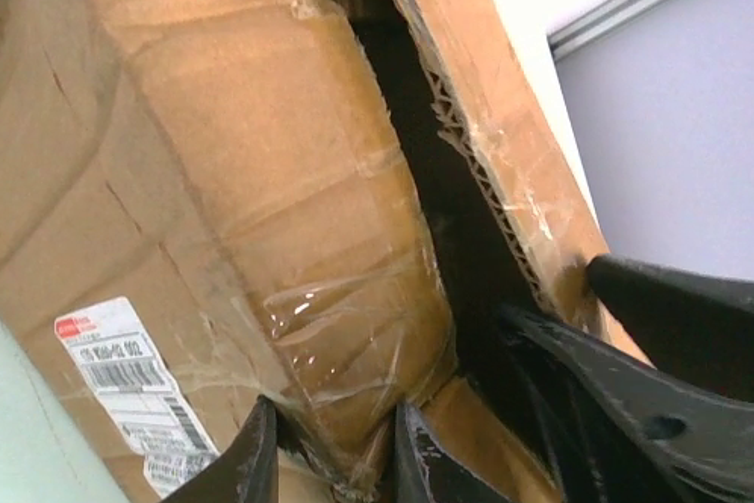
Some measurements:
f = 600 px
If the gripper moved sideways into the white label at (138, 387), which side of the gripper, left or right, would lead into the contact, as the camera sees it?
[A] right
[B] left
[B] left
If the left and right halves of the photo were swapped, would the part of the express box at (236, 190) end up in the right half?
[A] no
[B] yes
[B] yes
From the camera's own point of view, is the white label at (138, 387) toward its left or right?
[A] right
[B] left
[B] left
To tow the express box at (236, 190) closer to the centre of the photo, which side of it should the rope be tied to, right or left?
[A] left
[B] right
[B] right
